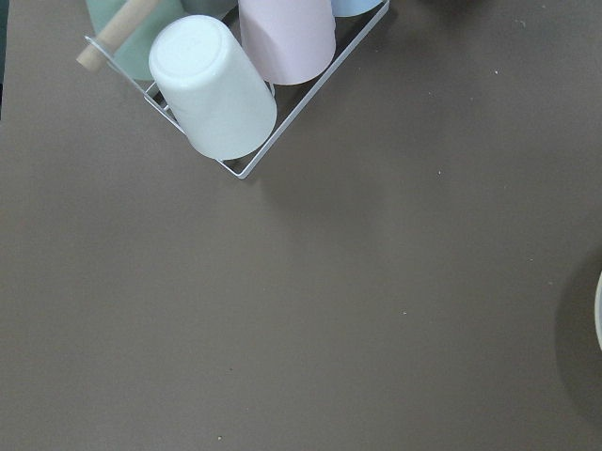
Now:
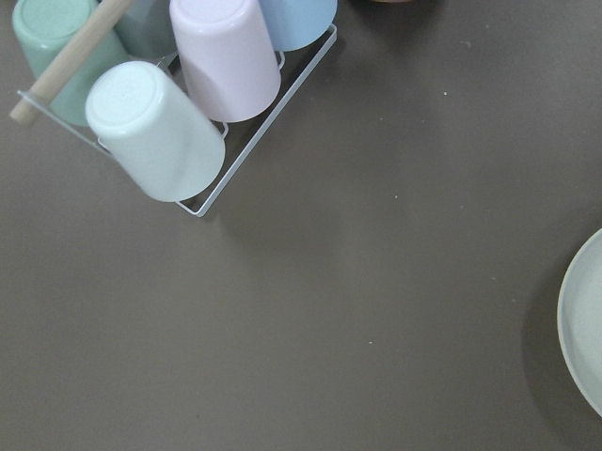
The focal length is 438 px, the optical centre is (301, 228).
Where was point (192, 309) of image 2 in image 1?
[228, 270]
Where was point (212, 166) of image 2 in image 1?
[263, 129]
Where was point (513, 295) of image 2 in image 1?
[549, 278]
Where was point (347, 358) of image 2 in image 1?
[379, 328]
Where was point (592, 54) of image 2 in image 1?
out of view
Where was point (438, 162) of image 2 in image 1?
[484, 140]
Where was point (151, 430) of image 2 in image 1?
[183, 384]
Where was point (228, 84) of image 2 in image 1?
[287, 45]
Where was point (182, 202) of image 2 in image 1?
[225, 162]
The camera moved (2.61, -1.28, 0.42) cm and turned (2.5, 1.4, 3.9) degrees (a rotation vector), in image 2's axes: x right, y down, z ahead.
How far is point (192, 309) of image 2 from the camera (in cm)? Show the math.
Match in image 1: (228, 270)
Lens distortion: small
Corrected for the turn = (228, 270) rotated by (-2.5, -1.4, -3.9) degrees = (220, 295)
Disparity in x = 220 − 192 = 28 px
Pixels from centre = 220 − 301 = -81 px
Depth = (focal length × move right − pixels from centre × move ahead) ÷ disparity = (438 × 2.61 − (-81) × 0.42) ÷ 28 = (1143.18 − (-34.02)) ÷ 28 = 1177.2 ÷ 28 = 42.0 cm
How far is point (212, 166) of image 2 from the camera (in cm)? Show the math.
Match in image 1: (263, 129)
Lens distortion: small
Corrected for the turn = (263, 129) rotated by (-2.5, -1.4, -3.9) degrees = (247, 152)
Disparity in x = 247 − 212 = 35 px
Pixels from centre = 247 − 301 = -54 px
Depth = (focal length × move right − pixels from centre × move ahead) ÷ disparity = (438 × 2.61 − (-54) × 0.42) ÷ 35 = (1143.18 − (-22.68)) ÷ 35 = 1165.86 ÷ 35 = 33.3 cm
